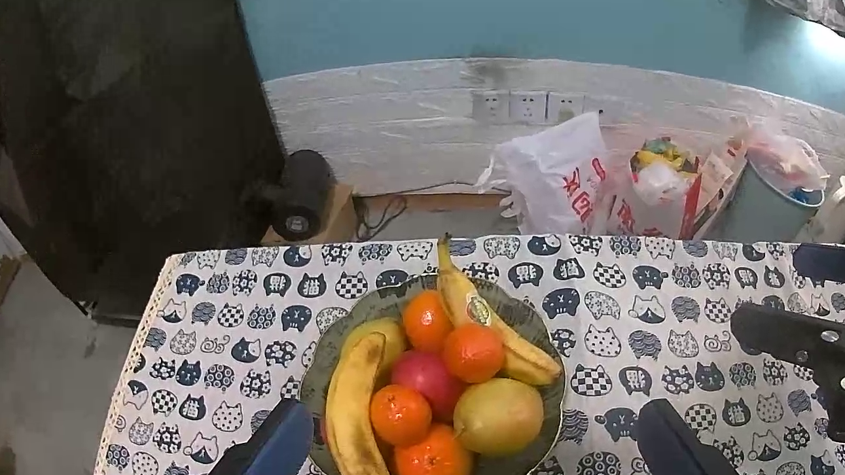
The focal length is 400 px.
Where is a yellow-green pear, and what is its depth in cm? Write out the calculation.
Pixel: (500, 415)
Opposite edges: (499, 377), (499, 457)
Size in pixels = 457 - 377 = 80 px
Actual size ≈ 6.3 cm
Depth = focal length · actual size / size in pixels = 400 · 6.3 / 80 = 31.5 cm
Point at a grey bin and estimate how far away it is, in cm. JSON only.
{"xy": [776, 198], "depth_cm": 71.6}
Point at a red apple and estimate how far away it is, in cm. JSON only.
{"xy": [424, 375], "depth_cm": 32.3}
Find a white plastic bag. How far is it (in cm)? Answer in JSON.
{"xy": [560, 178], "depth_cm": 80.1}
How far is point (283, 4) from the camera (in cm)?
63.7
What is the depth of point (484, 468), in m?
0.312
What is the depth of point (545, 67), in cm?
76.9
